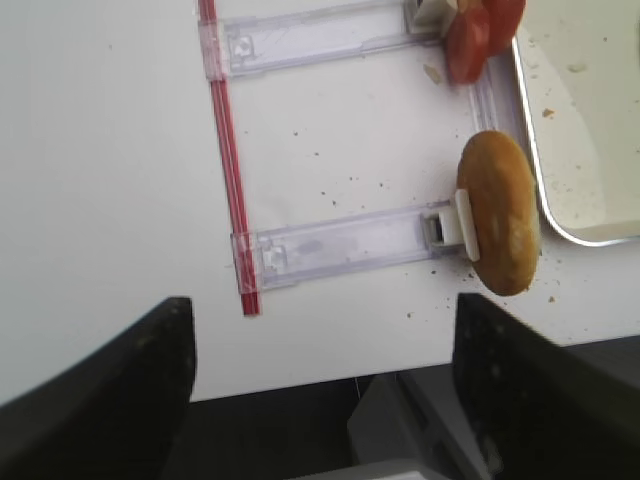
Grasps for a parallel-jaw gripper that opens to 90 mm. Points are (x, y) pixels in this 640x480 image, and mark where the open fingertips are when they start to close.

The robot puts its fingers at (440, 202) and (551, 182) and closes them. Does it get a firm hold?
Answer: Yes

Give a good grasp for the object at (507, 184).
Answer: [[457, 272], [535, 133]]

